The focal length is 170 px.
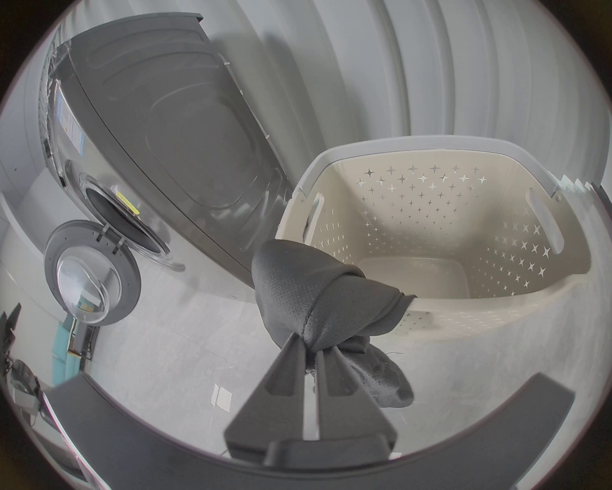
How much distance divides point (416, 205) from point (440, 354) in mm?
356

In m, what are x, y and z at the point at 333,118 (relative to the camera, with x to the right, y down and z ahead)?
(0.095, -0.443, 0.495)

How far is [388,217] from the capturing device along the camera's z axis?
35.3 centimetres

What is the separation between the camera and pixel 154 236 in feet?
0.965

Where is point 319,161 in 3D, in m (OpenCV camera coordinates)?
(0.023, -0.146, 0.273)

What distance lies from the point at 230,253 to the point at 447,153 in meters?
0.447

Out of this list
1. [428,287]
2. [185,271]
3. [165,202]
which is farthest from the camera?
[185,271]

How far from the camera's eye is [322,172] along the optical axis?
279 mm

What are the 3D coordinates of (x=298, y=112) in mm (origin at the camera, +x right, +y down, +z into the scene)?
(-31, -486, 512)

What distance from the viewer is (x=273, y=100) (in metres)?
0.475

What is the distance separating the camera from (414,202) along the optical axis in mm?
298

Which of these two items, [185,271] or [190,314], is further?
[190,314]

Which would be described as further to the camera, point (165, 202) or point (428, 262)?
point (428, 262)

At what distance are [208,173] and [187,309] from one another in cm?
74.2

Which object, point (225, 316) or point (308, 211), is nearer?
point (308, 211)

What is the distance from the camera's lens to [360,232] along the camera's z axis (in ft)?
1.357

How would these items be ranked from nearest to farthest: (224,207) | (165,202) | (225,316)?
(165,202) < (224,207) < (225,316)

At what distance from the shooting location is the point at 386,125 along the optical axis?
0.470 meters

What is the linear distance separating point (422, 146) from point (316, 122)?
417 millimetres

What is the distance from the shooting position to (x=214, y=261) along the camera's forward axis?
29.6 centimetres

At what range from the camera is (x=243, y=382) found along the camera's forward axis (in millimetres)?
406

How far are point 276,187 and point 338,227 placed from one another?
0.264m

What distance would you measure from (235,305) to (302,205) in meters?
0.545
